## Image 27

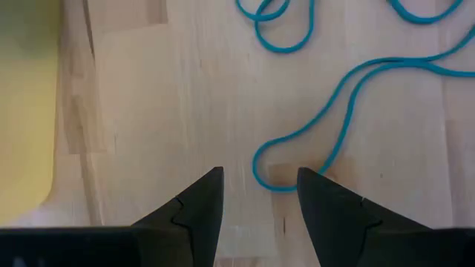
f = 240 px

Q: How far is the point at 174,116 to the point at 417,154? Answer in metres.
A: Estimated: 0.124 metres.
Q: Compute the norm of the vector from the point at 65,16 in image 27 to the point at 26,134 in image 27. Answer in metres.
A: Roughly 0.067 metres in a straight line.
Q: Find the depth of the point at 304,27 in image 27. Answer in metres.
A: 0.119 metres or so.
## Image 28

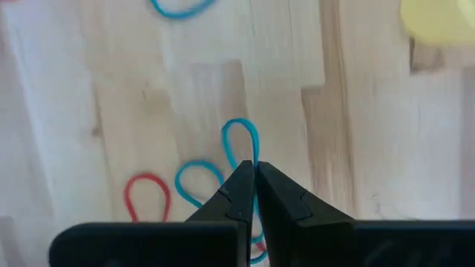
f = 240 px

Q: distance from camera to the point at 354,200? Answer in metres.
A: About 0.139 metres.
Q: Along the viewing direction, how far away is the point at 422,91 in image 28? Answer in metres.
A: Its depth is about 0.127 metres.
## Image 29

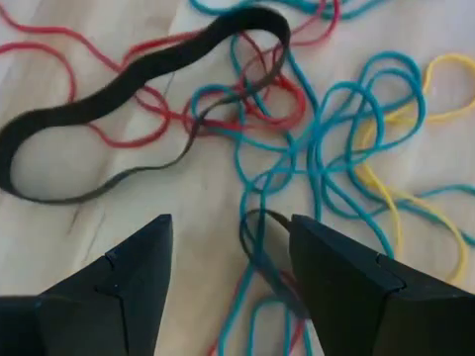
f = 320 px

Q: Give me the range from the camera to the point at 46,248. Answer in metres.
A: It's about 0.140 metres away.
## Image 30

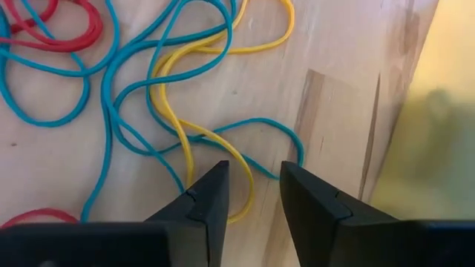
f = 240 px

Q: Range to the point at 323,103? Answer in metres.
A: Approximately 0.126 metres.
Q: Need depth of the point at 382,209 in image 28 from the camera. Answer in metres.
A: Estimated at 0.138 metres.
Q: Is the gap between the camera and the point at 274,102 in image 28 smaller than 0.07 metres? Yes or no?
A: No
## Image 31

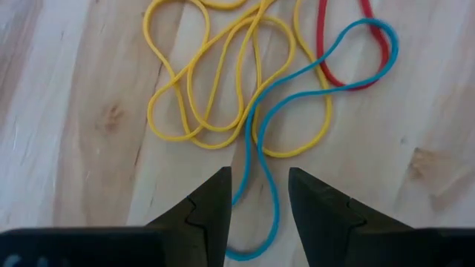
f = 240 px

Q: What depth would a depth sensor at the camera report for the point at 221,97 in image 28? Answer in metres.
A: 0.137 metres from the camera.
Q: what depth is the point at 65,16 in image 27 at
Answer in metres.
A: It's roughly 0.130 metres from the lens.
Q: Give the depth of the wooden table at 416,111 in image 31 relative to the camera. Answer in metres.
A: 0.122 metres from the camera.
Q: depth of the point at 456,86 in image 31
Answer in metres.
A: That's 0.121 metres.
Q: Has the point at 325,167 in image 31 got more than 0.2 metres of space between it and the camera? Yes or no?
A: No
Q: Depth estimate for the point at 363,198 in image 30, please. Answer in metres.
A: Looks like 0.125 metres.
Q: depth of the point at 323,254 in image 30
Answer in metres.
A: Maybe 0.068 metres.
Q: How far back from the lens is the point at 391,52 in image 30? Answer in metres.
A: Somewhere near 0.142 metres.
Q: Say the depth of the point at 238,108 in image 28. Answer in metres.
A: Estimated at 0.137 metres.
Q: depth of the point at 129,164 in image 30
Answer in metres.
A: The point at 129,164 in image 30 sits about 0.100 metres away.
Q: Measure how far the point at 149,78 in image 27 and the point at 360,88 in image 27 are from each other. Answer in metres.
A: 0.108 metres or so.
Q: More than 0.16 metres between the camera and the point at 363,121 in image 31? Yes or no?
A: No
